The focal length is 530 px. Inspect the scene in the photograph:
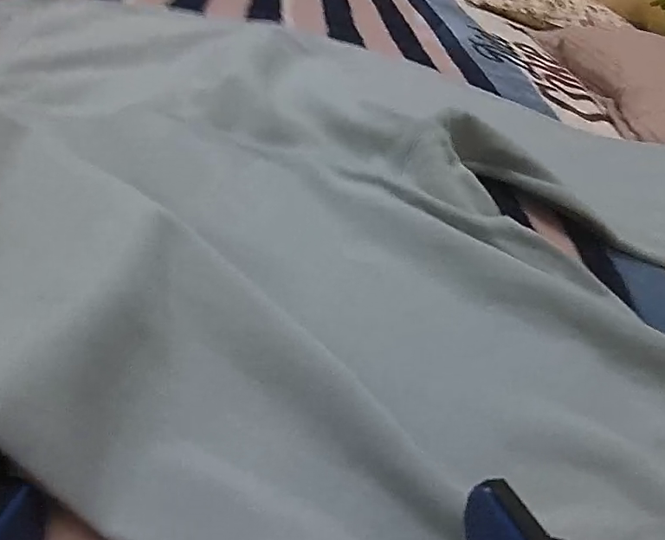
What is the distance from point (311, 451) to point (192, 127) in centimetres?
15.7

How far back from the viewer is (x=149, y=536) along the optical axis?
0.101 m

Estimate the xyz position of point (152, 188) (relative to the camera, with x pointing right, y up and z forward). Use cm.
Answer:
(-6.7, 3.2, 19.1)

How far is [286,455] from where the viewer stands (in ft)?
0.422

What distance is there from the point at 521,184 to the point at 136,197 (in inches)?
8.46

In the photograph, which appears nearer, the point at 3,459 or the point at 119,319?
the point at 3,459

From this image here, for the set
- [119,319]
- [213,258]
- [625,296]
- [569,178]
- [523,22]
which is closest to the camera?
[119,319]

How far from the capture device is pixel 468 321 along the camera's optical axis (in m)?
0.193

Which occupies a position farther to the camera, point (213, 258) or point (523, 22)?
point (523, 22)

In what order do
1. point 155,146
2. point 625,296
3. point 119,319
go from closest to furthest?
point 119,319 < point 155,146 < point 625,296

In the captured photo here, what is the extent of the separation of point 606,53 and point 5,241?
2.323ft

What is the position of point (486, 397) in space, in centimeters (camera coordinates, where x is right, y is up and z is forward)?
(5.2, -4.1, 16.8)

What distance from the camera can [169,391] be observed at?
0.127m

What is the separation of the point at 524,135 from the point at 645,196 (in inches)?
4.48

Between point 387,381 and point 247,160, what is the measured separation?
0.376ft

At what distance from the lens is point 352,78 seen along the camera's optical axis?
35.1 cm

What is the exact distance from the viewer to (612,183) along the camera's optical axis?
14.68 inches

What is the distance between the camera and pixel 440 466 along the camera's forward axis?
0.463 feet

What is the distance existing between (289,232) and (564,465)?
0.129 m

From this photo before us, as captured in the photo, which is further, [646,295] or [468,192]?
[646,295]

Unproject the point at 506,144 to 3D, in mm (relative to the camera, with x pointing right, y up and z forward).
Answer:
(98, 71, 281)

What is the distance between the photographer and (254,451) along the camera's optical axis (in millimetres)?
126

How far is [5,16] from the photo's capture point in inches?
10.99
